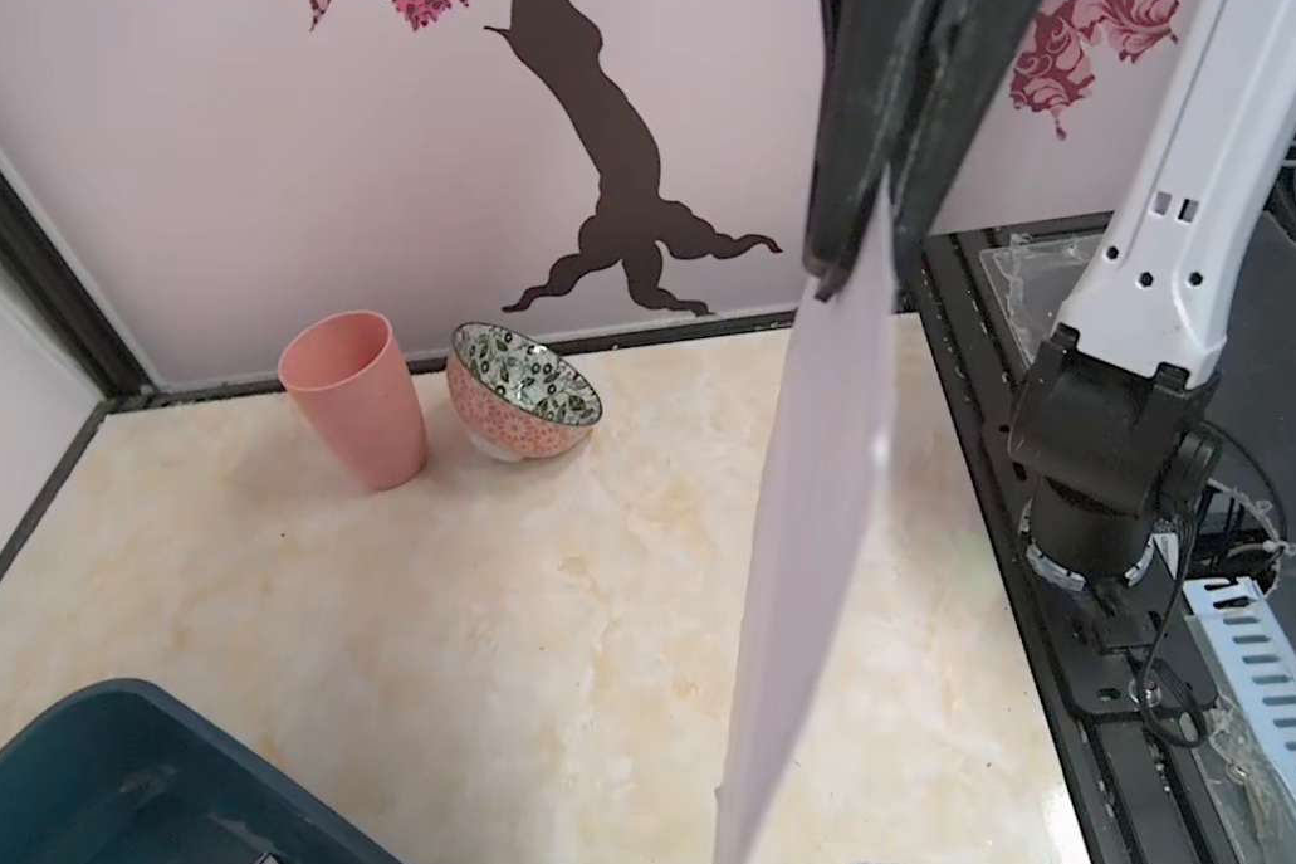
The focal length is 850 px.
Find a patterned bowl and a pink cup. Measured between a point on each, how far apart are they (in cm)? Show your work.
Patterned bowl: pixel (513, 430), depth ≈ 58.5 cm
Pink cup: pixel (346, 372), depth ≈ 61.7 cm
Gap in the image plane ≈ 13.4 cm
Depth gap = 61.7 - 58.5 = 3.2 cm
Distance = sqrt(gap in the image plane^2 + depth gap^2) = sqrt(13.4^2 + 3.2^2) = 13.8 cm
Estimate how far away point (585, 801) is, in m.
0.452
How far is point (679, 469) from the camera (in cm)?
60.9
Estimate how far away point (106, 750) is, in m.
0.473
